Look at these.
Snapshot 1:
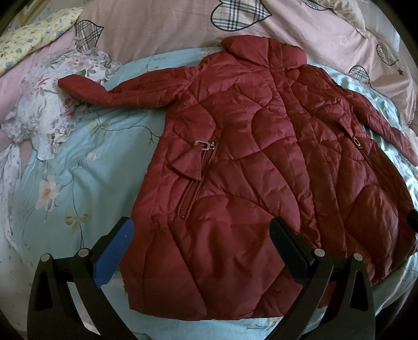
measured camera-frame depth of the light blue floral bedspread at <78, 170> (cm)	26.8
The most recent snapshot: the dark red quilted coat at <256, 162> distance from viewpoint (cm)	21.2
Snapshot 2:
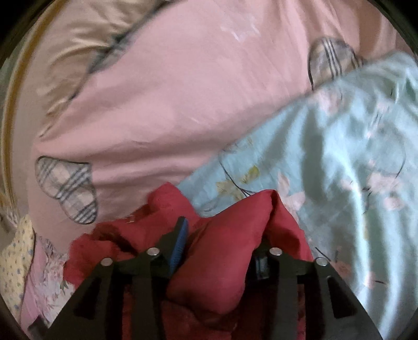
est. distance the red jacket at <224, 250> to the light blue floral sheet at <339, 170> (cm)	14.9
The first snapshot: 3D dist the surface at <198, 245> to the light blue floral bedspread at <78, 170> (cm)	29.4
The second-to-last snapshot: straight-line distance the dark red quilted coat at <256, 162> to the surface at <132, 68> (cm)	50.6
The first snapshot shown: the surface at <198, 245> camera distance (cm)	14.4
